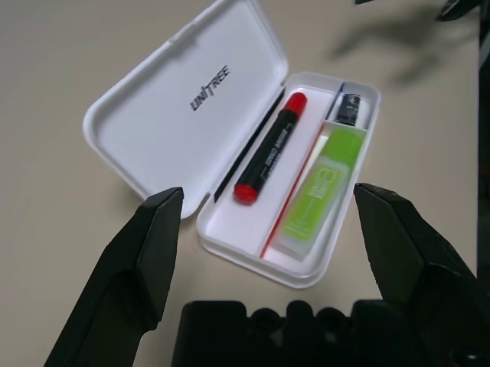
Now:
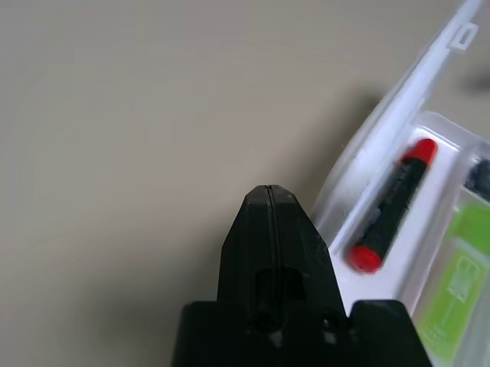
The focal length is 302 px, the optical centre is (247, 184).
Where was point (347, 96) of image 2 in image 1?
hidden
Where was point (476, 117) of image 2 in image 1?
[345, 65]
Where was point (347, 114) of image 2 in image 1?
hidden
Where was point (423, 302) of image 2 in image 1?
[292, 208]
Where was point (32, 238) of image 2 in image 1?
out of view
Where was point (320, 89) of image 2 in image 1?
hidden
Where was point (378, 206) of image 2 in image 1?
[255, 152]
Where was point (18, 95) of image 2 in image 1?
out of view
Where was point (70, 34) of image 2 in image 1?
out of view
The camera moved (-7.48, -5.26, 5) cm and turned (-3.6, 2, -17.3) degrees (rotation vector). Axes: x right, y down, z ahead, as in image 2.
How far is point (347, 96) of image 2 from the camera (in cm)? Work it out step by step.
Same point in image 1: hidden, so can't triangulate
Depth by eye ≈ 25.2 cm
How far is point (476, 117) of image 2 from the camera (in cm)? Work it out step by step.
Same point in image 1: (345, 65)
Lens distortion: small
With the camera's turn undone = (345, 65) rotated by (3.6, -2, 17.3) degrees = (370, 78)
Parallax in x = 370 − 476 = -106 px
Pixels from centre = 370 − 247 = 123 px
Depth = (focal length × move right − pixels from centre × move ahead) / parallax = (302 × (-7.48) − 123 × 5) / (-106) = (-2258.96 − 615) / (-106) = -2873.96 / (-106) = 27.1 cm
